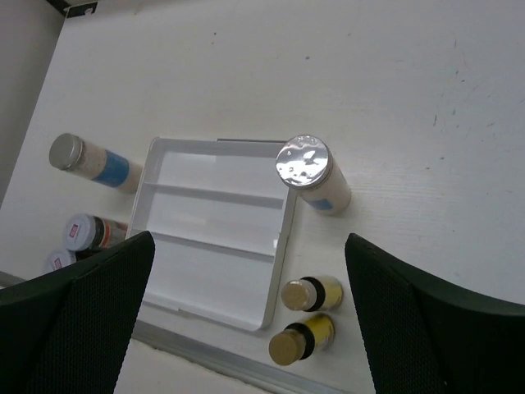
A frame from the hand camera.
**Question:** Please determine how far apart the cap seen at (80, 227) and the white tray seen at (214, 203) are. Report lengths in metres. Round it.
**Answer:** Somewhere around 0.22m.

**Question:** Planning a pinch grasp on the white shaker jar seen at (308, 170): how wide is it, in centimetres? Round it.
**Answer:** Somewhere near 5cm.

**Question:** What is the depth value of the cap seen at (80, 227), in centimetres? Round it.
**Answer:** About 51cm from the camera.

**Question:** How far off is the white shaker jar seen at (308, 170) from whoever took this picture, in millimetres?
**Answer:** Looks like 327mm.

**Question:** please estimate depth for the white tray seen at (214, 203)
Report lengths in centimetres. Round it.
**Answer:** Close to 53cm.

